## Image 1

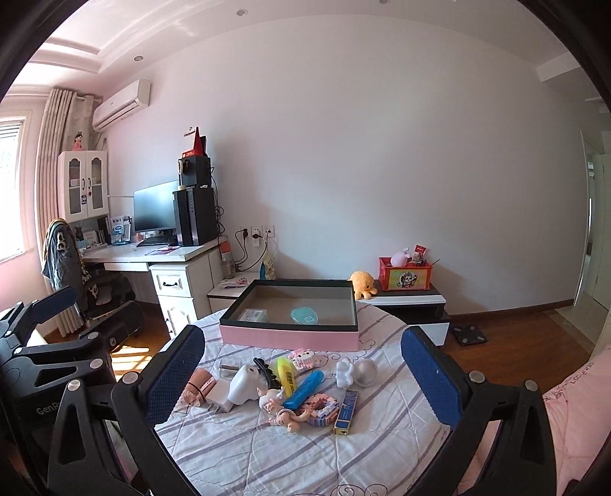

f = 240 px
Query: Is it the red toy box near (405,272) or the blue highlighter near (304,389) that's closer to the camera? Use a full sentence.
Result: When the red toy box near (405,272) and the blue highlighter near (304,389) are compared by distance to the camera, the closer is the blue highlighter.
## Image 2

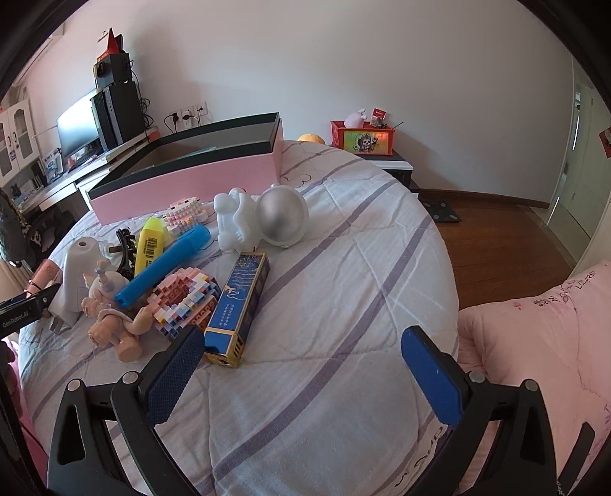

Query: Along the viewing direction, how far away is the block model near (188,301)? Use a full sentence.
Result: The camera is separated from the block model near (188,301) by 0.4 feet.
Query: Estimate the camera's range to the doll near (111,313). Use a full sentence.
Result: Looking through the camera, the doll near (111,313) is about 0.4 feet away.
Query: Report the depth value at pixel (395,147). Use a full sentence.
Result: Pixel (395,147) has a depth from the camera of 4.3 feet.
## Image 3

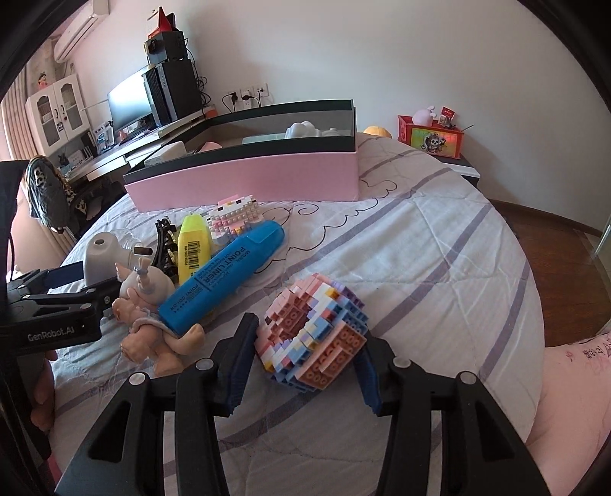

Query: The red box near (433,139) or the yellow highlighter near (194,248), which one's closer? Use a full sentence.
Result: Between the red box near (433,139) and the yellow highlighter near (194,248), the nearer to the camera turns out to be the yellow highlighter.
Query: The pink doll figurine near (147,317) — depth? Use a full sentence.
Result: The camera's distance to the pink doll figurine near (147,317) comes out to 0.3 feet.
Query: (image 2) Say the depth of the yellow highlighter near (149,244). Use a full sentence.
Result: The yellow highlighter near (149,244) lies at roughly 0.6 feet from the camera.
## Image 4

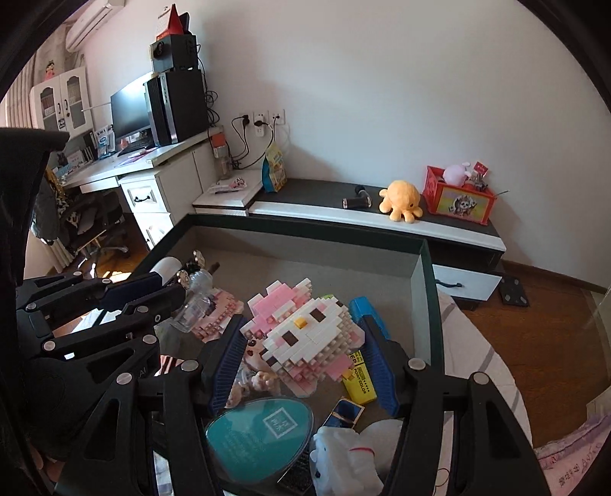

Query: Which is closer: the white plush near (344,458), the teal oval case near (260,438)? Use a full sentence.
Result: Weighing the white plush near (344,458) against the teal oval case near (260,438) for camera distance, the nearer is the white plush.
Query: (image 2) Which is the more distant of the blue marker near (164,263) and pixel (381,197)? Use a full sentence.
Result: Depth comparison of the blue marker near (164,263) and pixel (381,197): the farther is pixel (381,197).
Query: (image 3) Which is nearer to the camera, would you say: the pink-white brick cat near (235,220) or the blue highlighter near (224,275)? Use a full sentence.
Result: Of the pink-white brick cat near (235,220) and the blue highlighter near (224,275), the lower depth value goes to the blue highlighter.
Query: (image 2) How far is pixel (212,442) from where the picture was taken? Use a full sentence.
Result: The distance between the lens and pixel (212,442) is 0.3 feet.
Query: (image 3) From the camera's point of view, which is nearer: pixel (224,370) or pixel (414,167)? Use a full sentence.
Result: Between pixel (224,370) and pixel (414,167), the one more in the foreground is pixel (224,370).
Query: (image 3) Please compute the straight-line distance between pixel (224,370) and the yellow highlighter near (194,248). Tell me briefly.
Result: Straight-line distance, pixel (224,370) to the yellow highlighter near (194,248): 0.4 feet.
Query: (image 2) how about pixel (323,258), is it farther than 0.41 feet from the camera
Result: Yes.
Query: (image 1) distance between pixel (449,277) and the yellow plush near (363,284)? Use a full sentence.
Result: The vector from pixel (449,277) to the yellow plush near (363,284) has a length of 2.6 feet.
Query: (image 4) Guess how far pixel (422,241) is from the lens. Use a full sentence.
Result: The z-distance from the camera to pixel (422,241) is 0.7 feet.
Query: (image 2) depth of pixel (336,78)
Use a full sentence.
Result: The depth of pixel (336,78) is 3.3 feet.
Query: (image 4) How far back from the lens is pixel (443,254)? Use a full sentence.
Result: Pixel (443,254) appears at a camera distance of 2.9 feet.
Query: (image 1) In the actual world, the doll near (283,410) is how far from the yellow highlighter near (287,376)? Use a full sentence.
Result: The Euclidean distance from the doll near (283,410) to the yellow highlighter near (287,376) measures 0.3 feet.
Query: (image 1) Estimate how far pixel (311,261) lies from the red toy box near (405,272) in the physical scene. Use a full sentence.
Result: distance from the red toy box near (405,272) to pixel (311,261) is roughly 2.1 feet
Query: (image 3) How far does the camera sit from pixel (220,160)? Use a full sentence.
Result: Pixel (220,160) has a depth from the camera of 0.6 feet.
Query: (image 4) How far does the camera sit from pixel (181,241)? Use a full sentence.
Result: The estimated depth of pixel (181,241) from the camera is 0.9 feet.
